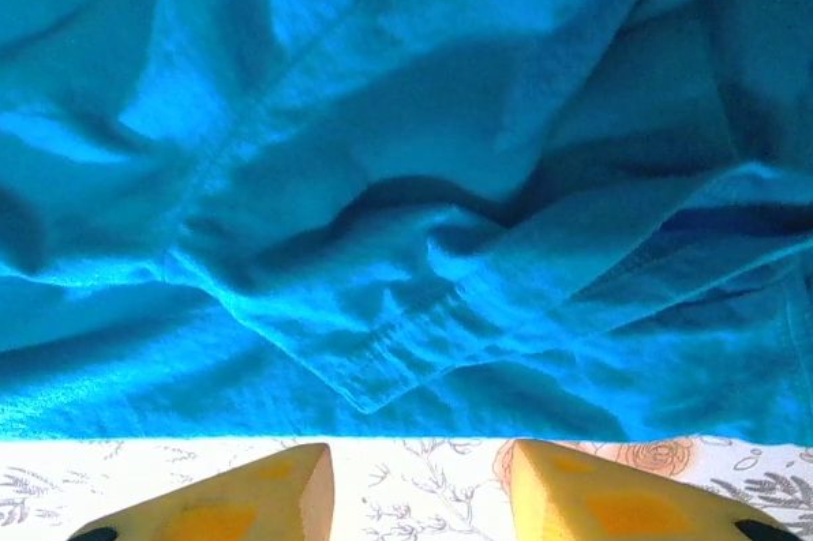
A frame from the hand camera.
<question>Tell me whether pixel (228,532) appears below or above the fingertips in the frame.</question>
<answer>Pixel (228,532) appears below the fingertips in the frame.</answer>
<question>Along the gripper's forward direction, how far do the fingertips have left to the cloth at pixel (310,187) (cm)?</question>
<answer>Close to 8.2 centimeters.</answer>
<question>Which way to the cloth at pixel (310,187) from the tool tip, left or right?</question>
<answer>Left, judging by the image.</answer>
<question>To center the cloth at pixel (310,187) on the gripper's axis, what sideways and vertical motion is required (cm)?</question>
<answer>The gripper should go 3.2 centimeters to the left and 2.6 centimeters up.</answer>
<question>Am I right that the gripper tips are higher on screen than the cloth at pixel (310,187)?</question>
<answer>No.</answer>
